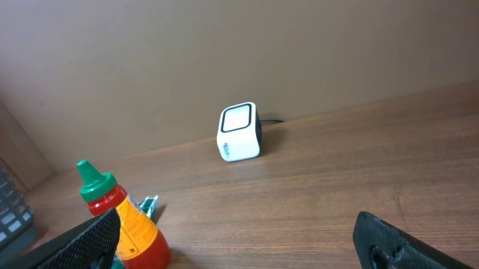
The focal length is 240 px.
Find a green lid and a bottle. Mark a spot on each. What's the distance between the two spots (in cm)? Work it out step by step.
Green lid: at (100, 182), depth ≈ 28.5 cm
Bottle: at (142, 247), depth ≈ 30.9 cm
Offset in the image plane ≈ 9.7 cm
Depth offset = 30.9 - 28.5 = 2.4 cm
Straight-line distance = sqrt(offset in the image plane^2 + depth offset^2) = sqrt(9.7^2 + 2.4^2) = 10.0 cm
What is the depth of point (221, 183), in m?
0.480
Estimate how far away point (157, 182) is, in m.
0.577
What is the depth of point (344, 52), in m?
0.524
